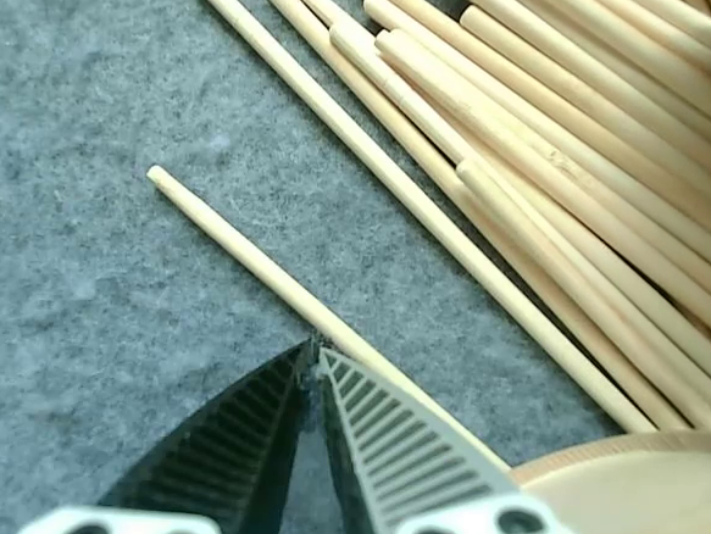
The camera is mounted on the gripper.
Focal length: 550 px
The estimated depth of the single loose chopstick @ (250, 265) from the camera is 0.135 m.
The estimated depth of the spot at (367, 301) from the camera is 0.136 m.
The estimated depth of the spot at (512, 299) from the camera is 0.131 m.
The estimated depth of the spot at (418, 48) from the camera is 0.138 m.
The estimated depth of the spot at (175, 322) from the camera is 0.138 m.
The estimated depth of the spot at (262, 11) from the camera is 0.145 m.
